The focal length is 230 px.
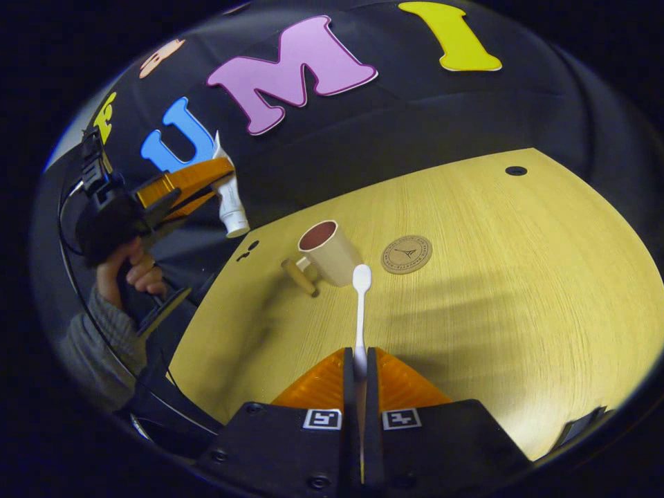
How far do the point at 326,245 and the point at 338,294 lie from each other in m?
0.107

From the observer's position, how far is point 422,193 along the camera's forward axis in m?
0.480

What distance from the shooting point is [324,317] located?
35.0cm

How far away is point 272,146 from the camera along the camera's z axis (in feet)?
1.760

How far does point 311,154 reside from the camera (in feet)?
1.833

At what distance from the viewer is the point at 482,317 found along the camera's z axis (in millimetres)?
207

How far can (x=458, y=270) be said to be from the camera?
0.280 m

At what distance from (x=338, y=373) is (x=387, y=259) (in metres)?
0.291

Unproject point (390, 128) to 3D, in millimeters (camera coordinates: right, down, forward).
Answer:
(138, -342, 470)

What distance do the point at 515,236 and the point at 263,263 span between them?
1.912ft

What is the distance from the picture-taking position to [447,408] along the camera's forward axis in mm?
56

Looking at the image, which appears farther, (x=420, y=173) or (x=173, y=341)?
(x=173, y=341)

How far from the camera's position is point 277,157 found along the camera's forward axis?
22.39 inches

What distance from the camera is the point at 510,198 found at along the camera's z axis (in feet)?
1.031

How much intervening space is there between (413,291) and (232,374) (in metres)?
0.385

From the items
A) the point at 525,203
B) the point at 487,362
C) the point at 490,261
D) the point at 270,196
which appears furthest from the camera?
the point at 270,196

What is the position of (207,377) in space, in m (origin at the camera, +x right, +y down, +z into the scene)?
(-0.291, 0.320, 0.364)

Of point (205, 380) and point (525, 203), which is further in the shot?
point (205, 380)

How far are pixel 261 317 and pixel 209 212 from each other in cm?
58.1

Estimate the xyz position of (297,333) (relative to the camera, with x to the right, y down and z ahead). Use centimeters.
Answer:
(-6.0, 16.0, 35.2)

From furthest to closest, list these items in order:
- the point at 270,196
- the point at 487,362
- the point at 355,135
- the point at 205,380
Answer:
the point at 270,196 > the point at 355,135 > the point at 205,380 > the point at 487,362

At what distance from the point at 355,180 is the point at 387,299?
44.1 centimetres

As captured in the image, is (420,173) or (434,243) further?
(420,173)
